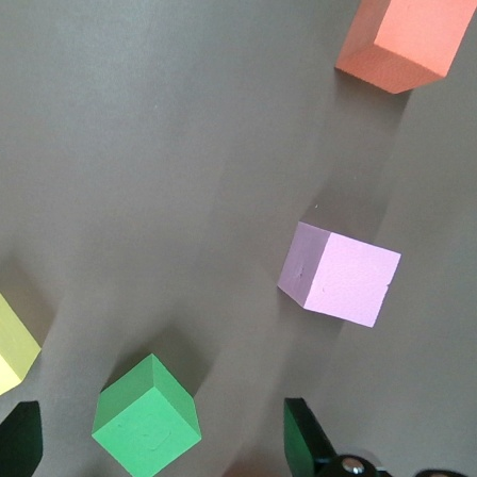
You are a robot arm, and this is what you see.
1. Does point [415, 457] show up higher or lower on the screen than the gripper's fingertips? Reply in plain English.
In the picture, point [415, 457] appears lower than the gripper's fingertips.
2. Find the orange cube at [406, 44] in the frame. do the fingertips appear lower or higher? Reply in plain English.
In the frame, the fingertips appear lower than the orange cube at [406, 44].
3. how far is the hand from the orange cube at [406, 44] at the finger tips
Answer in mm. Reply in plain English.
The gap between the jaw tips and the orange cube at [406, 44] is about 284 millimetres.
